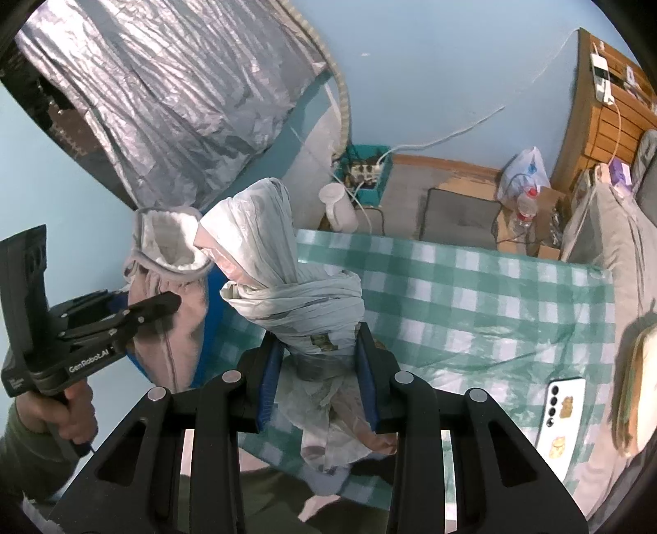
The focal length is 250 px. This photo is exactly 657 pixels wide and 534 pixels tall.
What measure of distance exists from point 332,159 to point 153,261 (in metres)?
1.260

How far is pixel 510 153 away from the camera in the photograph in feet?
2.909

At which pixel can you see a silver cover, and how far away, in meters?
(164, 94), 0.432 meters

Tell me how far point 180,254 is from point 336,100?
4.179 feet

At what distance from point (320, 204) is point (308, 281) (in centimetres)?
120.6

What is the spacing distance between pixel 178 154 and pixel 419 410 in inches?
27.26

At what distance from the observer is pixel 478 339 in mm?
270

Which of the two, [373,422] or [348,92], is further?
[348,92]

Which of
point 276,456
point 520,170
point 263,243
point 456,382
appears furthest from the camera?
point 520,170

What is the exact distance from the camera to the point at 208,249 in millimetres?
96

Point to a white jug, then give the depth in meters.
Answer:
[338,208], 1.084 meters

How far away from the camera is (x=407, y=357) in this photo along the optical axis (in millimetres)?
298

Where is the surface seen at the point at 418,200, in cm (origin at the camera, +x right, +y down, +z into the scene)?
(51.8, -33.4, 120.3)

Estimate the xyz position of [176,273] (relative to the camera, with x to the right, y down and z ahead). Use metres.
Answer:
(-0.100, 0.006, 0.159)

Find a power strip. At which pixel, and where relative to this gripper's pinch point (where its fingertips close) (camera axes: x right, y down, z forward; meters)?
[365,170], offset (0.258, -0.548, 1.154)

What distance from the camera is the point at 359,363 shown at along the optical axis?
9.7cm

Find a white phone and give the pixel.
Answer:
(561, 415)

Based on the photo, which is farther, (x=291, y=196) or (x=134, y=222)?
(x=291, y=196)

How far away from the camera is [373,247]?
386mm

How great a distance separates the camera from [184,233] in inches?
7.13

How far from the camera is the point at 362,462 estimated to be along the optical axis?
240 millimetres
